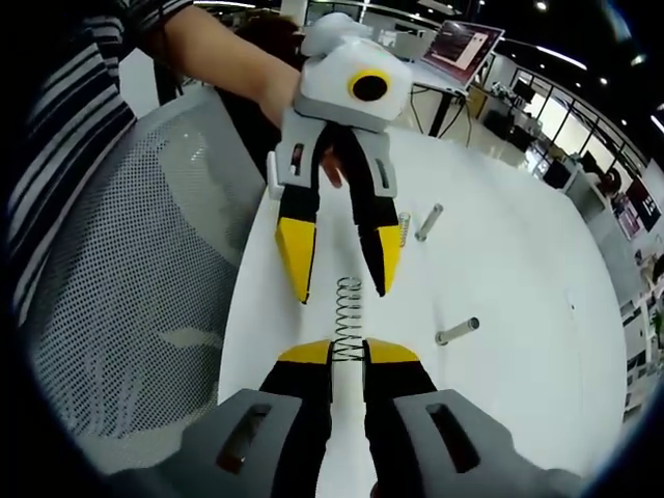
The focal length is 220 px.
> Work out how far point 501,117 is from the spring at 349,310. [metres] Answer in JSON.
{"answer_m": 5.197}
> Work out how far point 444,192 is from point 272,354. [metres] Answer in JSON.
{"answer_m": 0.366}
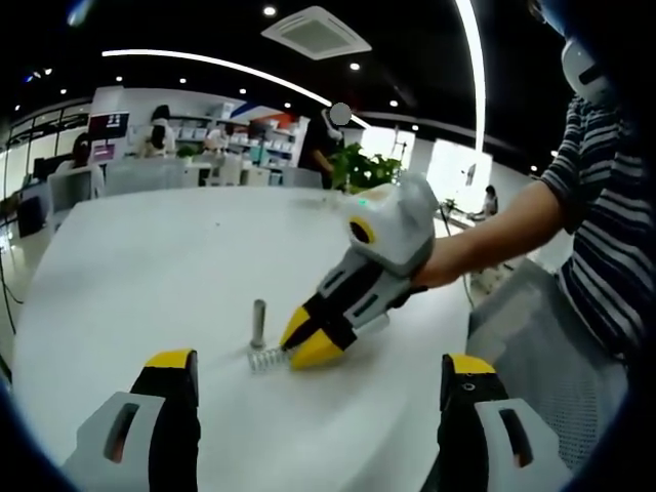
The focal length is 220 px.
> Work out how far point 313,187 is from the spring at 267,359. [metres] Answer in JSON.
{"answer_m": 1.539}
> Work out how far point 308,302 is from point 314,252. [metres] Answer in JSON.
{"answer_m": 0.268}
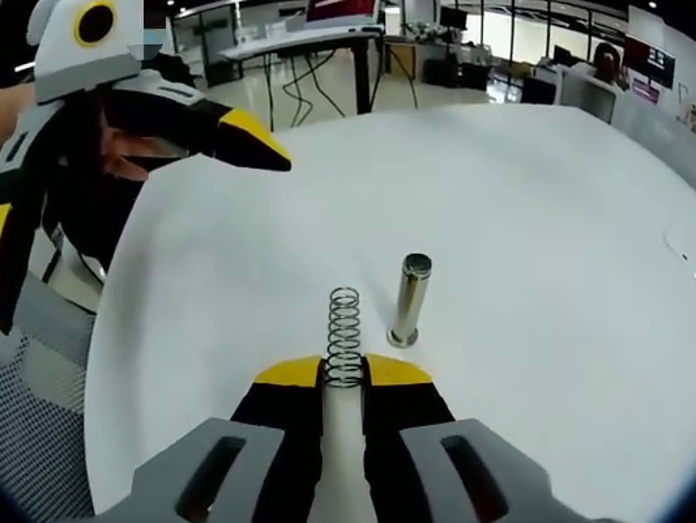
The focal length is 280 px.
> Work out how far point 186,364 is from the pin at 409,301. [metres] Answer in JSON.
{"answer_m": 0.129}
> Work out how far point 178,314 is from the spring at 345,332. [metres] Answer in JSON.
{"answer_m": 0.112}
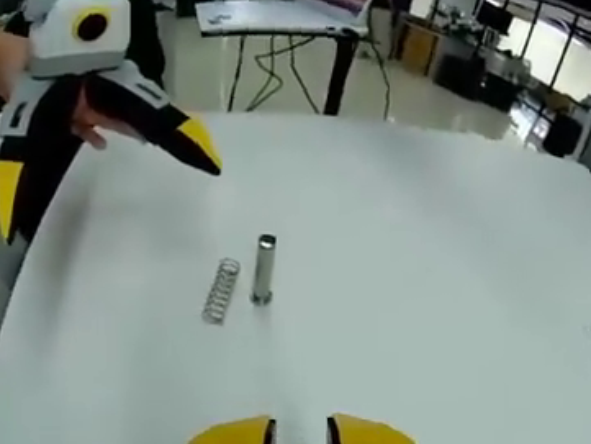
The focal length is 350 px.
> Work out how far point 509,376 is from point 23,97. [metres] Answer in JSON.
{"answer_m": 0.397}
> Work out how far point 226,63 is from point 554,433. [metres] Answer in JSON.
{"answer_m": 3.502}
